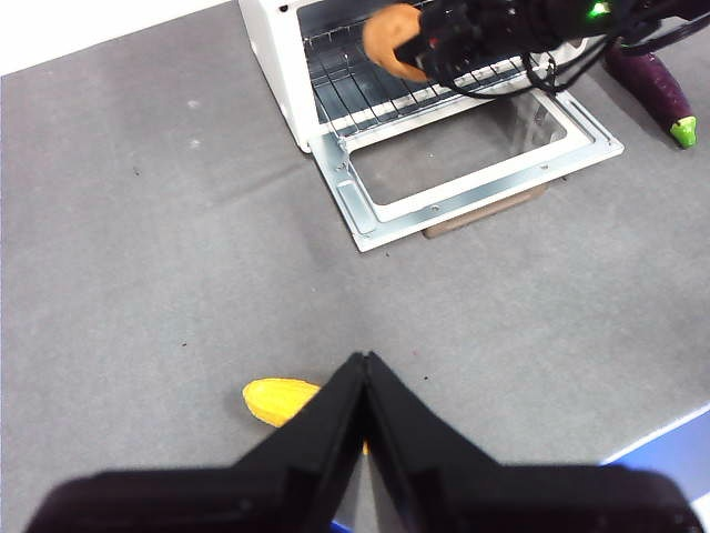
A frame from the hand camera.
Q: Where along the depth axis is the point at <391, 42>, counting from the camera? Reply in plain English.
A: The distance from the camera to the point at <391, 42> is 48.6cm.
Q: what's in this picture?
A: A wrist camera view of a grey surface with an open white toaster oven, a robot arm holding an orange-brown object over its rack, a purple eggplant-like object, and a yellow corn-like object near a dark gripper.
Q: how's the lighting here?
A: Bright, a bit washed out
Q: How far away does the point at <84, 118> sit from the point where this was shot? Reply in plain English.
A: Along the camera's viewing axis, the point at <84, 118> is 66.5cm out.
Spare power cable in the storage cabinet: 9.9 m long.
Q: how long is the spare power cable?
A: The spare power cable is 9.9 m long.
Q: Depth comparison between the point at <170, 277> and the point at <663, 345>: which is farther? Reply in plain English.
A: Of the two, the point at <170, 277> and the point at <663, 345>, the farther is the point at <170, 277>.
